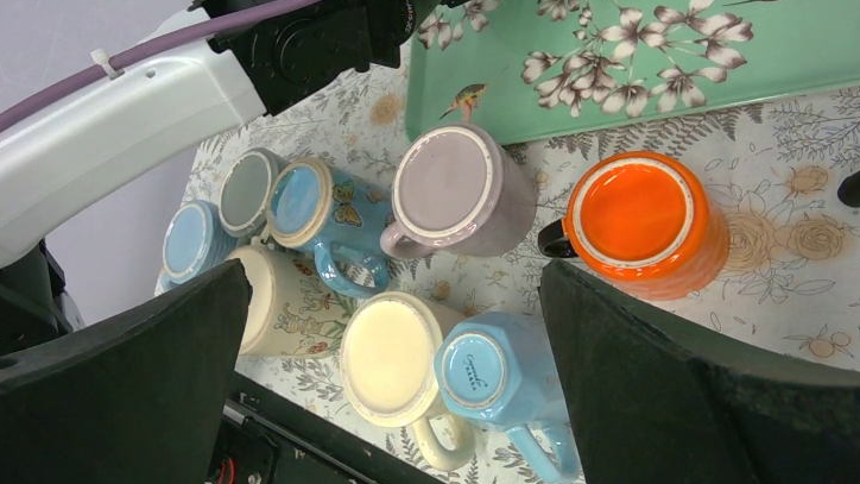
> If the lilac mug near (466, 194) and the blue mug near (329, 209) were swept rightward together in the camera's view, which of the lilac mug near (466, 194) or the blue mug near (329, 209) would be at the back, liable to be bumped from behind?
(A) the lilac mug
(B) the blue mug
B
> A sideways reach starts at the lilac mug near (466, 194) and ends at the orange mug near (640, 225). Which image direction is that, left or right?
(A) right
(B) left
A
> In the camera's view, which direction should the gripper travel to reach the blue mug near (329, 209), left or right?
(A) right
(B) left
B
> If a push sent the beige mug near (399, 325) sliding away from the orange mug near (640, 225), which direction would it head from the camera's viewpoint, left or right?
(A) left
(B) right
A
